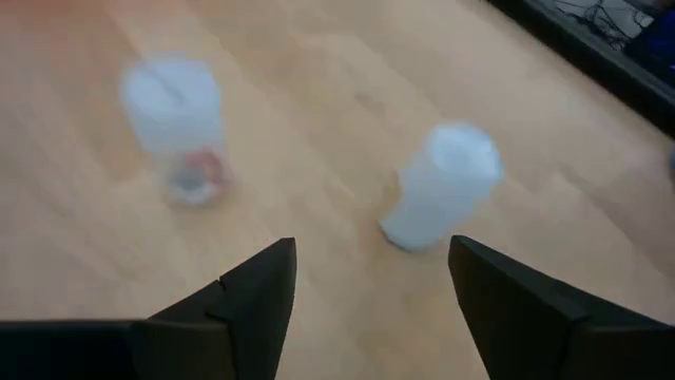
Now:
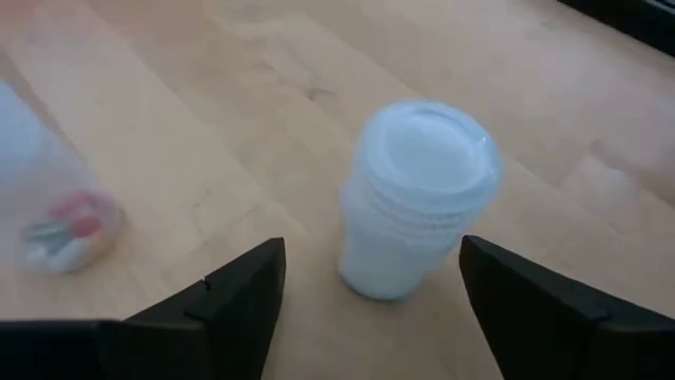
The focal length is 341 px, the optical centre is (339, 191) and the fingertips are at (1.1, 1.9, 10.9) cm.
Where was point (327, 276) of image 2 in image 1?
[371, 228]
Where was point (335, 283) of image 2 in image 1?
[377, 234]
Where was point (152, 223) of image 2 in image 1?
[253, 183]
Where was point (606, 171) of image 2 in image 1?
[567, 186]
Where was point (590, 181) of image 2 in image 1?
[555, 191]
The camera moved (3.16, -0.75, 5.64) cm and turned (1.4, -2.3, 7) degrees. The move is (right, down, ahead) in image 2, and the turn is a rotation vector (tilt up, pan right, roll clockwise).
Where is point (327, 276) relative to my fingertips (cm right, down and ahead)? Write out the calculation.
Same point in image 1: (371, 228)
Lens distortion: small
Corrected for the turn = (371, 228) rotated by (-1.4, 2.3, -7) degrees = (390, 232)
Disparity in x = 390 - 327 = 63 px
Pixels from centre = 390 - 339 = 51 px
Depth = (focal length * move right - pixels from centre * move ahead) / disparity = (341 * 3.16 - 51 * 5.64) / 63 = (1077.56 - 287.64) / 63 = 789.92 / 63 = 12.5 cm
Right of the camera = (x - centre x) * depth / focal length = (327 - 339) * 12.5 / 341 = -0.4 cm
Down from the camera = (y - centre y) * depth / focal length = (276 - 191) * 12.5 / 341 = 3.1 cm
Offset = (right, down, depth) - fingertips = (-0.4, 3.1, 12.5) - (1.1, 1.9, 10.9) = (-1.5, 1.2, 1.6) cm
Would closing now pinch that exact spot? maybe
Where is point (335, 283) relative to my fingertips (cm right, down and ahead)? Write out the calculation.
Same point in image 1: (377, 234)
Lens distortion: small
Corrected for the turn = (377, 234) rotated by (-1.4, 2.3, -7) degrees = (397, 237)
Disparity in x = 397 - 335 = 62 px
Pixels from centre = 397 - 339 = 58 px
Depth = (focal length * move right - pixels from centre * move ahead) / disparity = (341 * 3.16 - 58 * 5.64) / 62 = (1077.56 - 327.12) / 62 = 750.44 / 62 = 12.1 cm
Right of the camera = (x - centre x) * depth / focal length = (335 - 339) * 12.1 / 341 = -0.1 cm
Down from the camera = (y - centre y) * depth / focal length = (283 - 191) * 12.1 / 341 = 3.3 cm
Offset = (right, down, depth) - fingertips = (-0.1, 3.3, 12.1) - (1.1, 1.9, 10.9) = (-1.2, 1.4, 1.2) cm
Would closing now pinch that exact spot? maybe
